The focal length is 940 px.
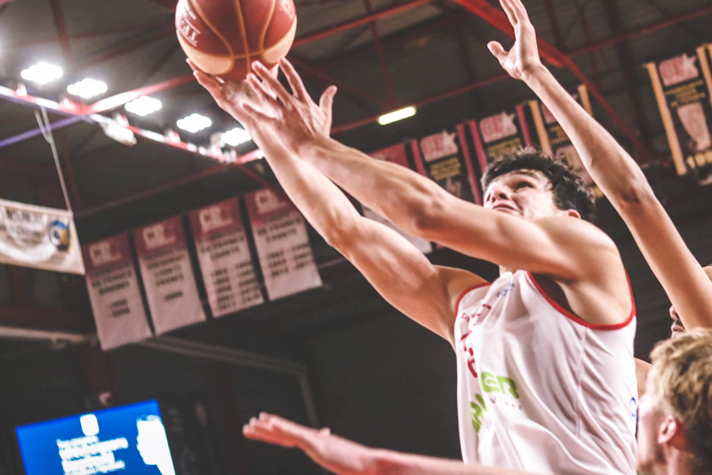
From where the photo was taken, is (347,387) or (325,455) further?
(347,387)

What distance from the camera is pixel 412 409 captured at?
57.5ft

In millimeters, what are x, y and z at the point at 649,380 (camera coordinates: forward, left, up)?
(1947, -614, -300)

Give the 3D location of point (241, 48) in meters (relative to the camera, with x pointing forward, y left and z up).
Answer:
(3.92, 0.47, 0.79)

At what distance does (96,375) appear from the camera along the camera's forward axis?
14211 millimetres

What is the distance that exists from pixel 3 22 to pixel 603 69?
838 cm

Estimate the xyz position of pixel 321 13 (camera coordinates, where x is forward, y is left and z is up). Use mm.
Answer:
(12649, 461, 3023)

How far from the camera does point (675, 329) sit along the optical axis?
304 cm

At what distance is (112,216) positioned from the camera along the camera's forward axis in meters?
15.6

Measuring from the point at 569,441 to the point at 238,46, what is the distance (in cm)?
237

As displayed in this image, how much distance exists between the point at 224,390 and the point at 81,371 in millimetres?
2938

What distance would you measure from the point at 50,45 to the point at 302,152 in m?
9.73

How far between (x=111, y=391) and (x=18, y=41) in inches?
218

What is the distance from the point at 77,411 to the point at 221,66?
9.12 metres

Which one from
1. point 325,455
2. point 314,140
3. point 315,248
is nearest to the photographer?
point 325,455

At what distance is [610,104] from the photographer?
1420cm

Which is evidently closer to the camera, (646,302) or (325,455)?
(325,455)

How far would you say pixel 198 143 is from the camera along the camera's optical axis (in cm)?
1244

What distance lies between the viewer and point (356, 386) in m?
18.1

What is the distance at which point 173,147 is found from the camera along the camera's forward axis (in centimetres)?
1374

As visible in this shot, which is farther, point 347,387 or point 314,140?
point 347,387

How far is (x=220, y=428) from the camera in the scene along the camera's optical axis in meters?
16.7

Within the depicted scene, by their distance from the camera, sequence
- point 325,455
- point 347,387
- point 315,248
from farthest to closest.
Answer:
1. point 347,387
2. point 315,248
3. point 325,455
